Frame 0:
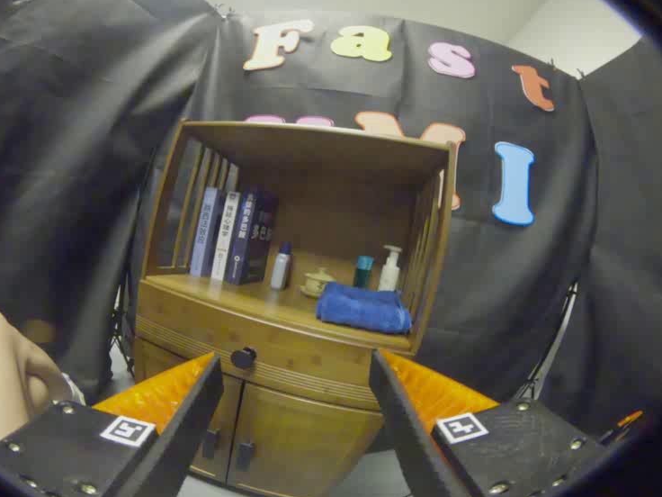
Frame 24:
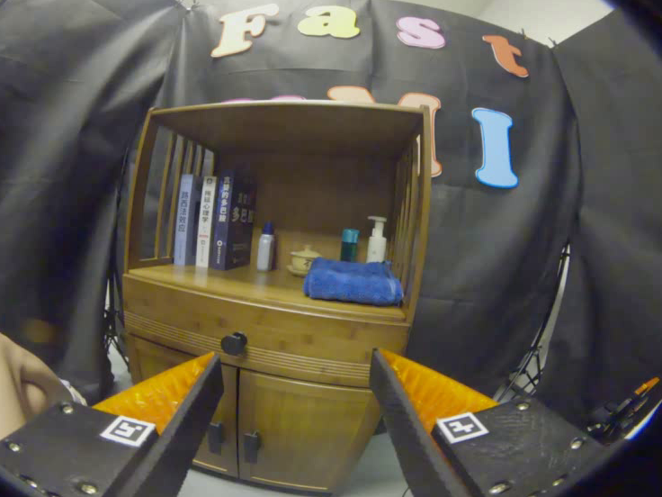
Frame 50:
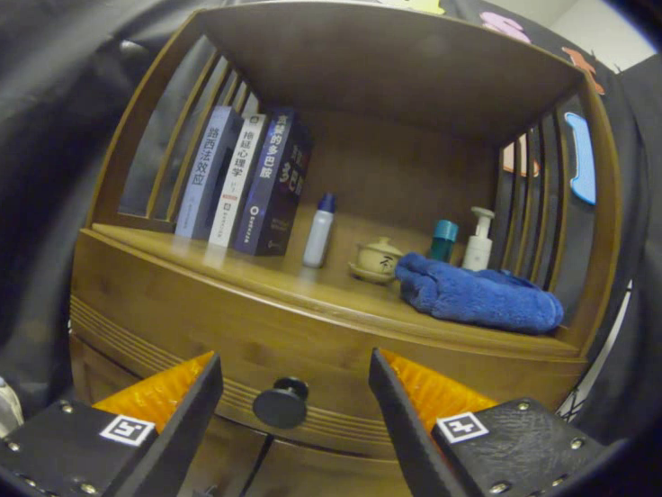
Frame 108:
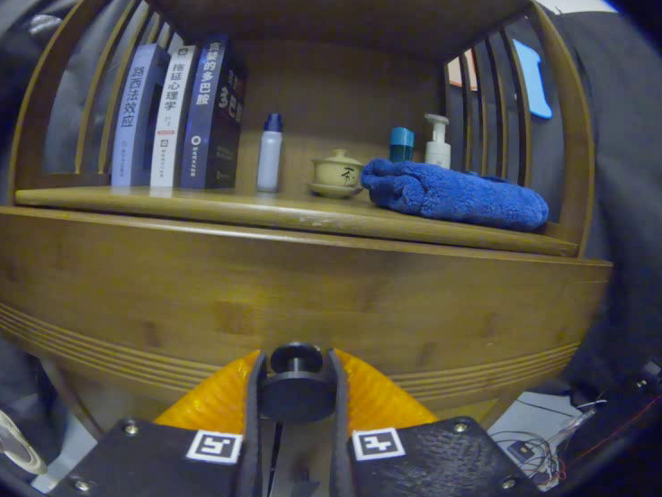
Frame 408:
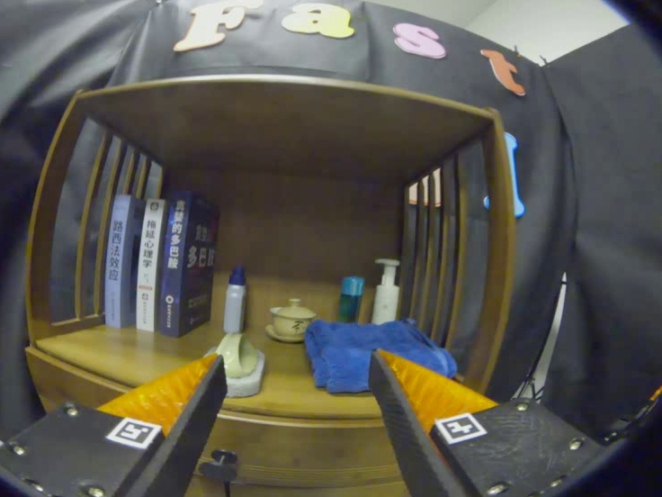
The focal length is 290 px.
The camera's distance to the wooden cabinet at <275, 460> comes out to 0.221 meters.
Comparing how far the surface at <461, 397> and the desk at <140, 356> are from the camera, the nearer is the surface at <461, 397>.
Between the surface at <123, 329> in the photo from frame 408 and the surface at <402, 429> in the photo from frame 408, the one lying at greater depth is the surface at <123, 329> in the photo from frame 408.
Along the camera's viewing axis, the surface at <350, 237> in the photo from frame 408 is 0.623 meters out.
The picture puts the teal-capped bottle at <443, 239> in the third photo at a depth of 0.475 meters.
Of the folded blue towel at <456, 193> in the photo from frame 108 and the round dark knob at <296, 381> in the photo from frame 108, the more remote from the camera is the folded blue towel.
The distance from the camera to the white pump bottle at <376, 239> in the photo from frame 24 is 0.722 meters.
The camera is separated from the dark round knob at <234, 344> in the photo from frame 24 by 0.432 meters.
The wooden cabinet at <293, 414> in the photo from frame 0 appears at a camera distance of 0.467 meters.
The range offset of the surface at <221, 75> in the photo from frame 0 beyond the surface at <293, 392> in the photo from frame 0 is 0.431 meters.
